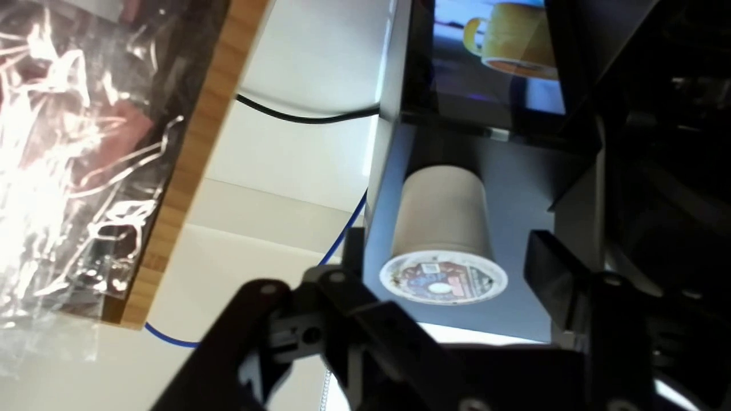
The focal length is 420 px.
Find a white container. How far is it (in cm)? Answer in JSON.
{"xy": [442, 272], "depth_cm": 16.3}
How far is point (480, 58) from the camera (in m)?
0.182
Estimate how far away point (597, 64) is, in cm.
17.8
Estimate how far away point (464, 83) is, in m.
0.171
